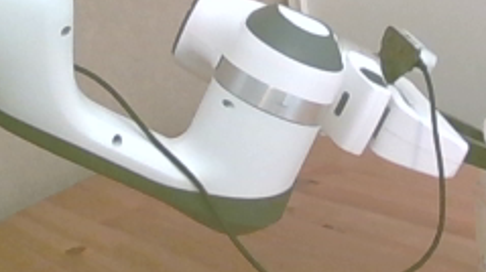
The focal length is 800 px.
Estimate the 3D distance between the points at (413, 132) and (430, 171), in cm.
3.7
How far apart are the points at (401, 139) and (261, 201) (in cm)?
13.2
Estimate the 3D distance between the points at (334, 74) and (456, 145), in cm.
13.0
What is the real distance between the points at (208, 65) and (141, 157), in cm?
13.1
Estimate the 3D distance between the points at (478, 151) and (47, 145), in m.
0.394
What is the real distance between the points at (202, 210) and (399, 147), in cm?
17.2
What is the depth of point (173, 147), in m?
0.604
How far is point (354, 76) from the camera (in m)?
0.694
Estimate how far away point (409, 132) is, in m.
0.667
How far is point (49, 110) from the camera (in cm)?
51.6
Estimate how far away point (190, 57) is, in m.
0.679
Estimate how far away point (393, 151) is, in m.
0.670
